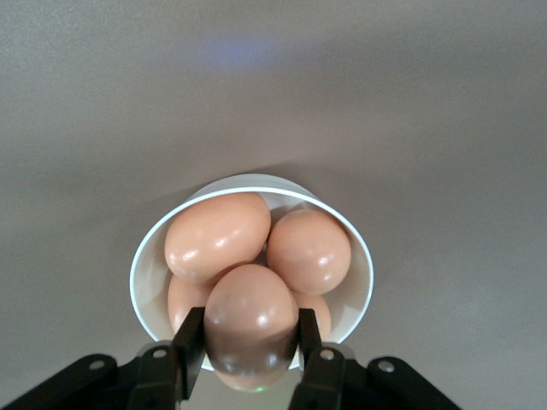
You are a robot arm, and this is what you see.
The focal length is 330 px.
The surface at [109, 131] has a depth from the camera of 16.7 cm.
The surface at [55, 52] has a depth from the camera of 14.9 cm.
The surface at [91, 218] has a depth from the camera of 18.9 cm.
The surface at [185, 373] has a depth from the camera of 12.2 cm.
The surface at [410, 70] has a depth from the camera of 16.2 cm.
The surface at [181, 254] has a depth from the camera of 14.9 cm.
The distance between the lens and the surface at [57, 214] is 18.6 cm.
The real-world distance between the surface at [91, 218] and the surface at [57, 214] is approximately 1.8 cm.
